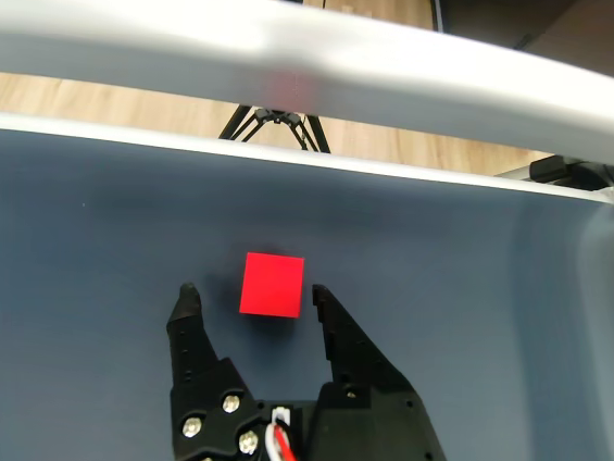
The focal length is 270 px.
Give me the difference in range between pixel (421, 152) and pixel (416, 338), the first being farther.
A) 56.5 centimetres B) 116.1 centimetres C) 166.5 centimetres D) 81.0 centimetres

D

What depth does the camera see pixel (87, 175) at?
A) 23.1 centimetres B) 16.1 centimetres

B

How far is pixel (150, 277) from where the picture was taken?
A) 32.9 centimetres B) 68.6 centimetres C) 15.8 centimetres D) 7.6 centimetres

C

Who is nearer to the camera, pixel (417, 414) or pixel (506, 431)?
A) pixel (506, 431) B) pixel (417, 414)

B

What is the depth value of pixel (59, 188)?
A) 25.4 centimetres B) 67.3 centimetres C) 15.6 centimetres D) 41.4 centimetres

C

Say how far pixel (506, 431) is from pixel (417, 414).
A) 11.2 centimetres B) 16.2 centimetres

B

